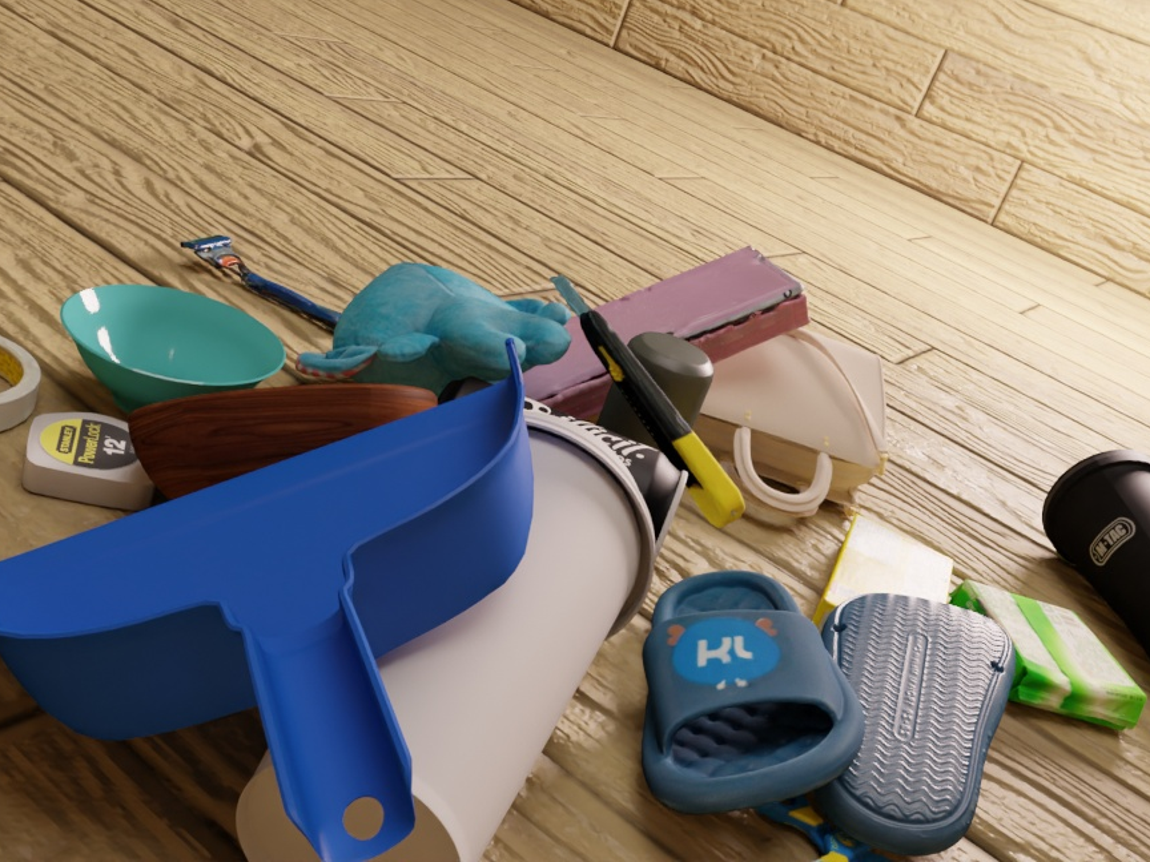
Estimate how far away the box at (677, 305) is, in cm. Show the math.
Opposite edges: (526, 393), (793, 276)
Physical size parallel to the image plane ≈ 21.0 cm
Apparent size = √((793 − 526)² + (393 − 276)²) = 292 px
Focal length ≈ 1220 px
Depth = focal length × physical size / apparent size = 1220 × 21.0 / 292 = 87.7 cm
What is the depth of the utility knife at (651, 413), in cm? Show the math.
Opposite edges: (562, 275), (733, 521)
Physical size parallel to the image plane ≈ 18.3 cm
Apparent size = √((733 − 562)² + (521 − 275)²) = 300 px
Depth = focal length × physical size / apparent size = 1220 × 18.3 / 300 = 74.4 cm
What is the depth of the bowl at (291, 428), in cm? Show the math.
Opposite edges: (153, 484), (432, 393)
Physical size parallel to the image plane ≈ 14.5 cm
Apparent size = √((432 − 153)² + (484 − 393)²) = 293 px
Depth = focal length × physical size / apparent size = 1220 × 14.5 / 293 = 60.4 cm
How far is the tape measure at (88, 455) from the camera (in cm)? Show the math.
Opposite edges: (21, 485), (153, 485)
Physical size parallel to the image plane ≈ 6.7 cm
Apparent size = 153 − 21 = 132 px
Depth = focal length × physical size / apparent size = 1220 × 6.7 / 132 = 61.9 cm
